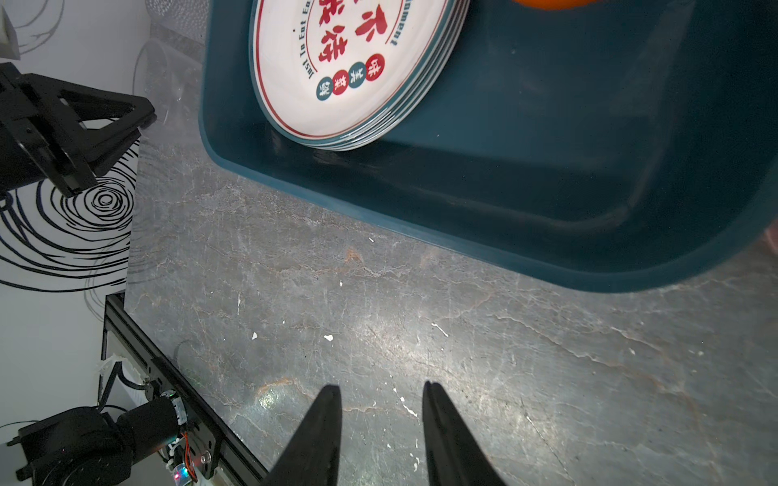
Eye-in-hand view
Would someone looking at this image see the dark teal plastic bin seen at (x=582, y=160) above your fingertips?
yes
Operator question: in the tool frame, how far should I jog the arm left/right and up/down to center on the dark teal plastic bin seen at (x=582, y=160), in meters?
right 0.12 meters; up 0.05 meters
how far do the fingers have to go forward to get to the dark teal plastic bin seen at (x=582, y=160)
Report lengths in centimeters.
10 centimeters
